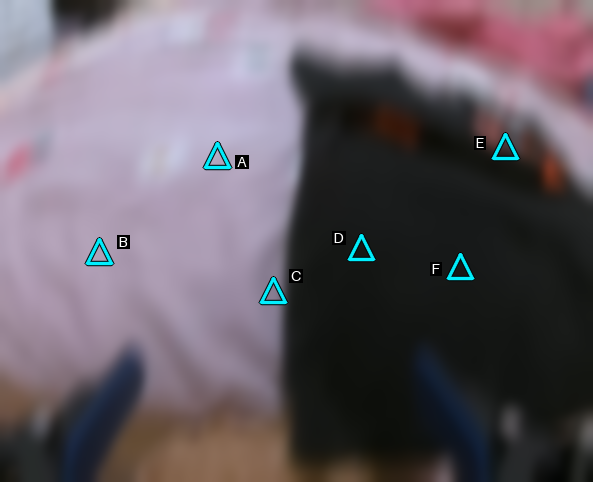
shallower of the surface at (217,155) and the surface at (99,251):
surface at (99,251)
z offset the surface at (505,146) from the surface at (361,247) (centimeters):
14.3
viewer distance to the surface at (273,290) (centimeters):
15.6
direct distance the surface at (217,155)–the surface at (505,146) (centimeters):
31.4
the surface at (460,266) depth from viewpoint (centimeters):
17.1
